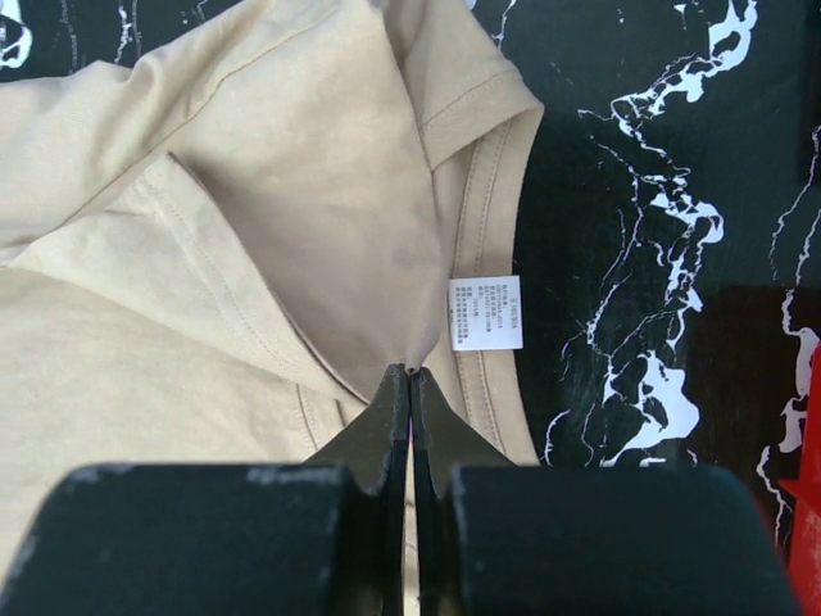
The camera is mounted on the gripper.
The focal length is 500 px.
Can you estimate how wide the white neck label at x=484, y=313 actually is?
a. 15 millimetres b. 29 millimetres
b
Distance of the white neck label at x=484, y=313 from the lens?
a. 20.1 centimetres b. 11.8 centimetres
a
